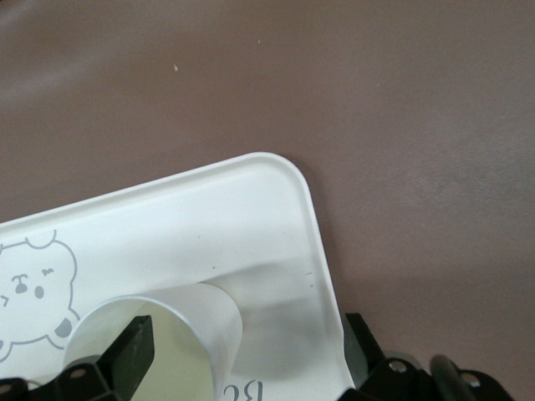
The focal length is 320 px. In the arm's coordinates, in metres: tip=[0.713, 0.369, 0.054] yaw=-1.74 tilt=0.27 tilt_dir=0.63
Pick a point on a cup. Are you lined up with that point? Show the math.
Cup: pixel (197, 327)
Where the gripper would land: (269, 296)
Gap right in the image ≈ -0.019 m
Gap up in the image ≈ 0.000 m
Image right, in the arm's axes = (cos(yaw), sin(yaw)) = (cos(-1.74), sin(-1.74)) = (-0.168, -0.986)
Image up, in the arm's axes = (-sin(yaw), cos(yaw)) = (0.986, -0.168)
Move = gap right × image right + gap up × image up = -0.019 × (-0.168, -0.986) + 0.000 × (0.986, -0.168) = (0.003, 0.019) m
New position = tip + move = (0.713, 0.369) + (0.003, 0.019) = (0.716, 0.388) m
Length of the move = √(0.003² + 0.019²) = 0.019 m
Lined up (within 0.02 m)? 0.019 < 0.02, so yes
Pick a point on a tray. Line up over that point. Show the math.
Tray: pixel (231, 225)
Where the gripper would land: (269, 296)
Gap right in the image ≈ -0.026 m
Gap up in the image ≈ 0.048 m
Image right, in the arm's axes = (cos(yaw), sin(yaw)) = (cos(-1.74), sin(-1.74)) = (-0.168, -0.986)
Image up, in the arm's axes = (-sin(yaw), cos(yaw)) = (0.986, -0.168)
Move = gap right × image right + gap up × image up = -0.026 × (-0.168, -0.986) + 0.048 × (0.986, -0.168) = (0.052, 0.018) m
New position = tip + move = (0.713, 0.369) + (0.052, 0.018) = (0.765, 0.387) m
Length of the move = √(0.052² + 0.018²) = 0.055 m
Lined up before the move (within 0.02 m)? 0.055 ≥ 0.02, so no
